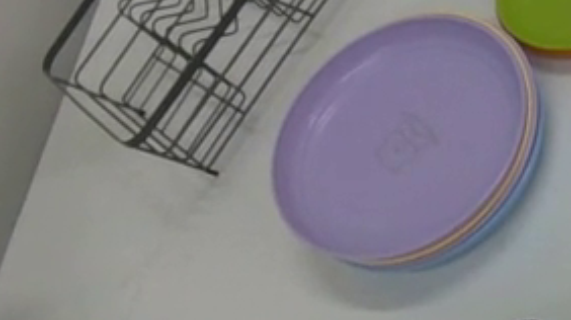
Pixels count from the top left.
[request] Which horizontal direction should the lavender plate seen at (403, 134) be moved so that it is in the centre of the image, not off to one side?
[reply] left
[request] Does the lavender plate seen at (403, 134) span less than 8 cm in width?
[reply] Nope
